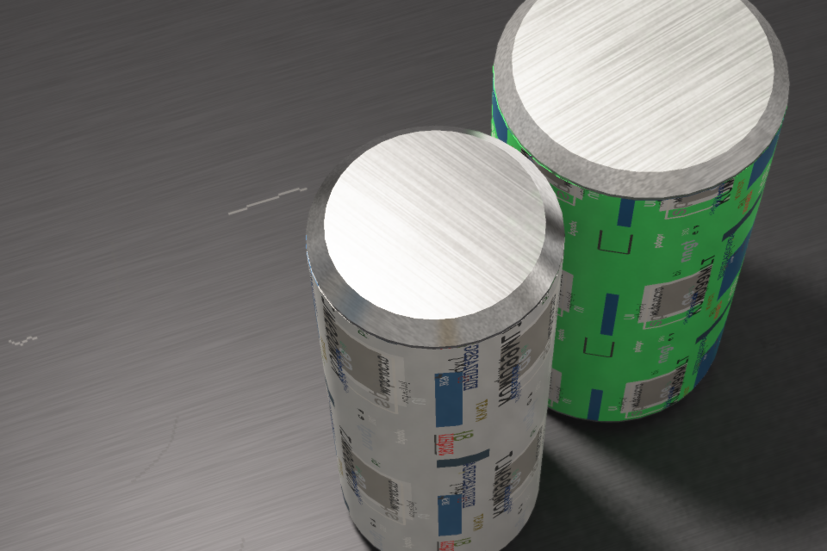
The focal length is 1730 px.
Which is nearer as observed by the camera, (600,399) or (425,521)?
(425,521)

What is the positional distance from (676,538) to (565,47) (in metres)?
0.144

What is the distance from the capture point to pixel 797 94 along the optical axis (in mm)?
528

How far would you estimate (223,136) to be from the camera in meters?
0.525

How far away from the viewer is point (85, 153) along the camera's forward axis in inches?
20.59

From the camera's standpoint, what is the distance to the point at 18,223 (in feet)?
1.677

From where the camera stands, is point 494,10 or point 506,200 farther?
point 494,10

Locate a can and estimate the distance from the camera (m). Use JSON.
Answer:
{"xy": [643, 180], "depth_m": 0.371}

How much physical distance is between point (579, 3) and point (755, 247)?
13.6 centimetres

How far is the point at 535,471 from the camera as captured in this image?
0.433 metres

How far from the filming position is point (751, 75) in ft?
1.254

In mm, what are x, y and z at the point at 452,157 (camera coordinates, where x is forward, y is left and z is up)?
(359, -8, 24)

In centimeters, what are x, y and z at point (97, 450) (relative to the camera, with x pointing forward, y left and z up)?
(47.4, 8.6, -4.8)

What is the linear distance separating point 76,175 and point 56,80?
36 mm

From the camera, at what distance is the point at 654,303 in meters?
0.413

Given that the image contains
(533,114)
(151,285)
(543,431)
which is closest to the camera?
(533,114)

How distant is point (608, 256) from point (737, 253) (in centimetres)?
4.1

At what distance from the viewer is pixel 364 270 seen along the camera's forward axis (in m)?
0.346
